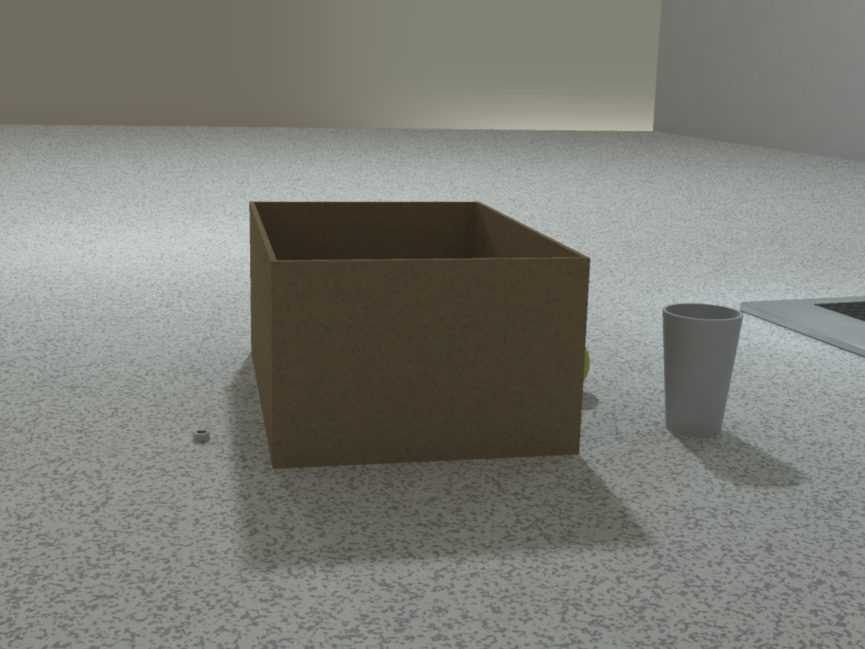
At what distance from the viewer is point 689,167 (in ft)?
12.439

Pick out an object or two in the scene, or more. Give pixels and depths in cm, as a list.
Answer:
- cup (698, 366): 98.8 cm

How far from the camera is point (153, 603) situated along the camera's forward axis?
67.7cm

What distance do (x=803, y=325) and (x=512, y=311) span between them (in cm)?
64.1

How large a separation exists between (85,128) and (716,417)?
14.708 feet

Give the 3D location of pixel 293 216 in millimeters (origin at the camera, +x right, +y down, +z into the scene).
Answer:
(-154, -119, 1238)

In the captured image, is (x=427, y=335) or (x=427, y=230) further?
(x=427, y=230)

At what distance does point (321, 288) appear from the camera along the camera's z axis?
879 mm

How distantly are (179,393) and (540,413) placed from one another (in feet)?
1.234

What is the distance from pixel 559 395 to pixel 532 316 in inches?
2.89

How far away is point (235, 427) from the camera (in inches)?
39.59

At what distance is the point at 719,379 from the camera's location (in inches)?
39.14

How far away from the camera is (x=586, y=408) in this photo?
108.7 centimetres

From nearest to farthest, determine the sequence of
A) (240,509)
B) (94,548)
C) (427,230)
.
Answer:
(94,548) → (240,509) → (427,230)

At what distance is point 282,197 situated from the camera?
2693mm

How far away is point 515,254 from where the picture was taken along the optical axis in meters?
1.120

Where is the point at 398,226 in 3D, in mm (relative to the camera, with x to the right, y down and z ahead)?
(-39, -110, 1264)

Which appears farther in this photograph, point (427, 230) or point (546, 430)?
point (427, 230)
